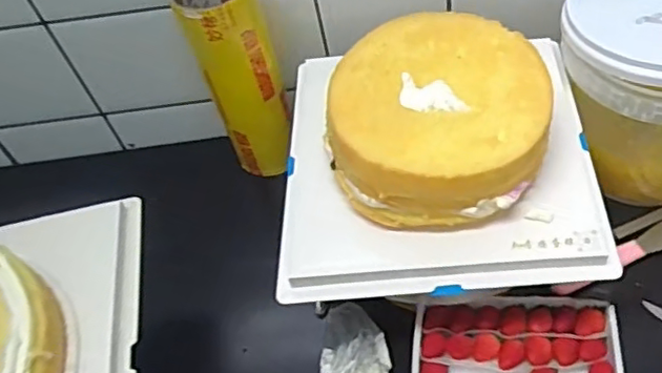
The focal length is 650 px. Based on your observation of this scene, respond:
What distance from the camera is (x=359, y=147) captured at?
1.731ft

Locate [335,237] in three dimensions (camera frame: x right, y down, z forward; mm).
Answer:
(6, 50, 650)

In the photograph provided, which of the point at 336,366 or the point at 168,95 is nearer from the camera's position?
the point at 336,366

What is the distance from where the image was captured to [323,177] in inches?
26.51

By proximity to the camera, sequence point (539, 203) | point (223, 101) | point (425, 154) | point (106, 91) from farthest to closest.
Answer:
point (106, 91)
point (223, 101)
point (539, 203)
point (425, 154)

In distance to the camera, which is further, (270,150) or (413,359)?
(270,150)

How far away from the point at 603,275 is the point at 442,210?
5.96 inches

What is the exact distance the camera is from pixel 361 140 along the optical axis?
1.749 ft

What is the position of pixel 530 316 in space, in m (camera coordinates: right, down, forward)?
(0.198, 0.129, 0.642)

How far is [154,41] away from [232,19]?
360mm

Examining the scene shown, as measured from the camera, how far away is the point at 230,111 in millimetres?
752

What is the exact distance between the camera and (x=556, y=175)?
23.05 inches

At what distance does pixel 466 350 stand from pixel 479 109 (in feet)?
0.81

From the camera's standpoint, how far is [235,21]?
64.8 cm

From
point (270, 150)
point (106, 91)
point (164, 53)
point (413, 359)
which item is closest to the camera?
point (413, 359)

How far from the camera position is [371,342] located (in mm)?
642

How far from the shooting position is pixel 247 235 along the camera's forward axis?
1101mm

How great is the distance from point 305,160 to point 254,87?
11.3cm

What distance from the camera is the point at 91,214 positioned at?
674mm

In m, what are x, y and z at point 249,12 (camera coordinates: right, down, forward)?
(-0.081, -0.176, 0.659)

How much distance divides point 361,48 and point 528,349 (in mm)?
325

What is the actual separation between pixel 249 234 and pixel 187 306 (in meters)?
0.14

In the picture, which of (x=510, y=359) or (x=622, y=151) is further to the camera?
(x=622, y=151)
